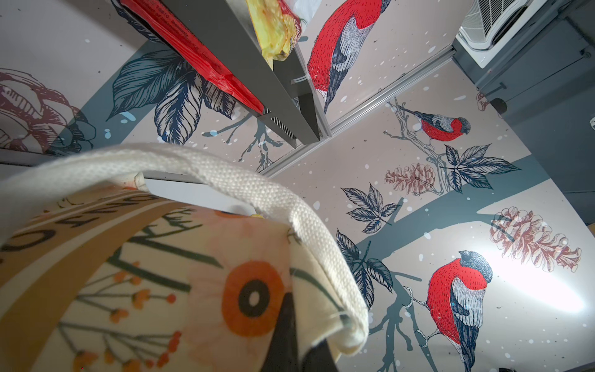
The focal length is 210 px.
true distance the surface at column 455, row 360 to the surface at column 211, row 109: 107.5cm
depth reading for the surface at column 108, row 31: 26.9cm
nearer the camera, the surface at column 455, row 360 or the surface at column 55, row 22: The surface at column 55, row 22
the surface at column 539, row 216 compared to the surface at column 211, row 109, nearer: The surface at column 211, row 109
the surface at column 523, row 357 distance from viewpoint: 66.8cm
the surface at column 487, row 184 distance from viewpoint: 71.5cm
